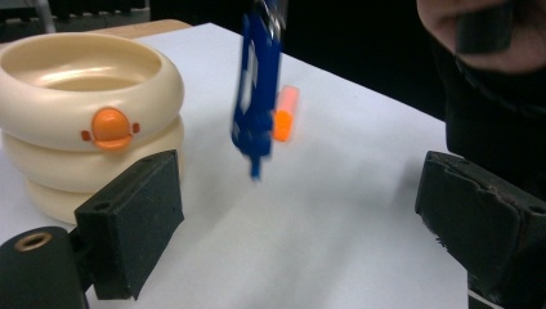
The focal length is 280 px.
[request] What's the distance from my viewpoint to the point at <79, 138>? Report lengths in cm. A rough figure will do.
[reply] 13
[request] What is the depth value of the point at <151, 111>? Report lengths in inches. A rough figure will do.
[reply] 6
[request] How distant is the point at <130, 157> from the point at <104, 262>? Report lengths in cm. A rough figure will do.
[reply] 11
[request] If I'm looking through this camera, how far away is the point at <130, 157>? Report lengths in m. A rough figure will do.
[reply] 0.16
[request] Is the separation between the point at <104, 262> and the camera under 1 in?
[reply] No.
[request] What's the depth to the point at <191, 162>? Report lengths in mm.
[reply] 254
